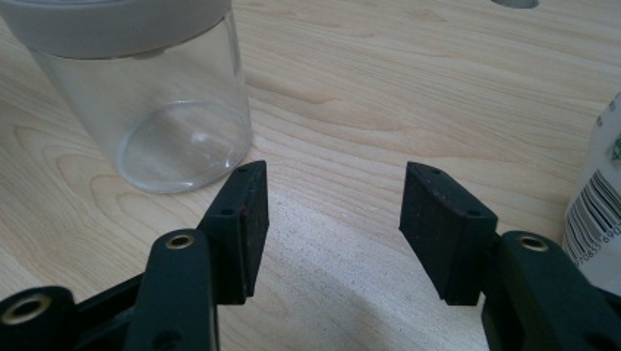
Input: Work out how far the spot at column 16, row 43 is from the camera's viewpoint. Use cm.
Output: 25.9
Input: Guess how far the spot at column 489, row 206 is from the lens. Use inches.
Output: 6.2
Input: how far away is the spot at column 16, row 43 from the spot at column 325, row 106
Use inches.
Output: 10.3
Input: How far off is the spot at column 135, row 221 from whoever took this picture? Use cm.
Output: 15.0
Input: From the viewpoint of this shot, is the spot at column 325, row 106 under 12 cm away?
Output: No.
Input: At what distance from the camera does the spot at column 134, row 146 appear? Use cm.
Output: 13.6
